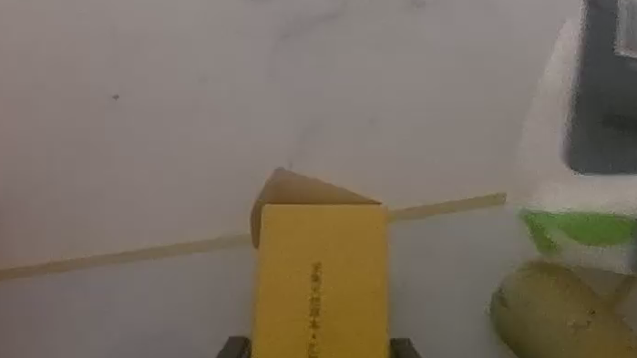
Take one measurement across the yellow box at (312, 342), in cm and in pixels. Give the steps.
Physical size ≈ 2.8 cm
Endpoints: (250, 339), (390, 347)
Size in the image = sqrt((390 - 250)^2 + (347 - 339)^2) = 140 px
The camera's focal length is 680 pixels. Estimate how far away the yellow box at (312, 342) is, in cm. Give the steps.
Distance = focal length * physical size / size in the image = 680 * 2.8 / 140 = 13.6 cm
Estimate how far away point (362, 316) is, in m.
0.137
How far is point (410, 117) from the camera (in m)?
0.212
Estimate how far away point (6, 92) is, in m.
0.227
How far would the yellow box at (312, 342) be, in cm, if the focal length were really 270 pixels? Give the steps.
Distance = focal length * physical size / size in the image = 270 * 2.8 / 140 = 5.4 cm
